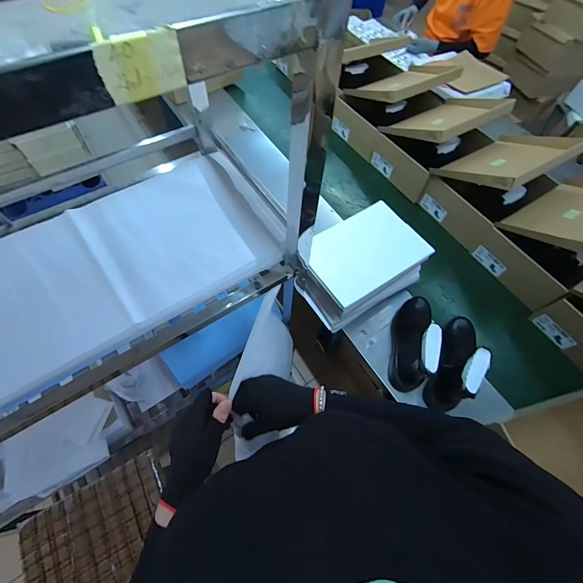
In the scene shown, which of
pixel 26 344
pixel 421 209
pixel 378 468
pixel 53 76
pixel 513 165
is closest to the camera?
pixel 53 76

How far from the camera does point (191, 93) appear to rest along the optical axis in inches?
25.54

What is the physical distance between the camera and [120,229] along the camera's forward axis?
0.64 meters

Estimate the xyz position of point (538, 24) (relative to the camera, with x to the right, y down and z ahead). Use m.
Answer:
(1.304, -1.409, 1.595)

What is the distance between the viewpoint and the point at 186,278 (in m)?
0.60

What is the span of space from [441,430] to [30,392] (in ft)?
2.09

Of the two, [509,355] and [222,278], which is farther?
[509,355]

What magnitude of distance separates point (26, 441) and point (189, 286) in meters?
0.64

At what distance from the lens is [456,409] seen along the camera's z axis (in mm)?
666

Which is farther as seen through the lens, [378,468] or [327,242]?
[327,242]

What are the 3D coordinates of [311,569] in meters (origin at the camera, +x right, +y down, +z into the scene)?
(0.029, 0.407, 0.442)

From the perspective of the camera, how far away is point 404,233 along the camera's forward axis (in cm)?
79.7

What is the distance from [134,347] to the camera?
1.854ft

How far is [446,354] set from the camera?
27.70 inches

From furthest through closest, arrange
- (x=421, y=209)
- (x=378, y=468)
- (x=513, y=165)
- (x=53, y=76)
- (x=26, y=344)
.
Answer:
(x=421, y=209), (x=513, y=165), (x=26, y=344), (x=378, y=468), (x=53, y=76)

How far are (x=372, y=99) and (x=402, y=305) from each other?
2.608 ft

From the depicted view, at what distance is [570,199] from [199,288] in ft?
3.59

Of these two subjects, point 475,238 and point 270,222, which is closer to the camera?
point 270,222

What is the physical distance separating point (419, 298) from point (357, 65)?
103.4cm

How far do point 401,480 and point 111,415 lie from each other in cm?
76.0

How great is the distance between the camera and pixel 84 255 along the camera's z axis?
0.61 m

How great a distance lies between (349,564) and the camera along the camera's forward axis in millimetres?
426

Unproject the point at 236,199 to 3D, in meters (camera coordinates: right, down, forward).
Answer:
(-0.126, -0.212, 0.694)
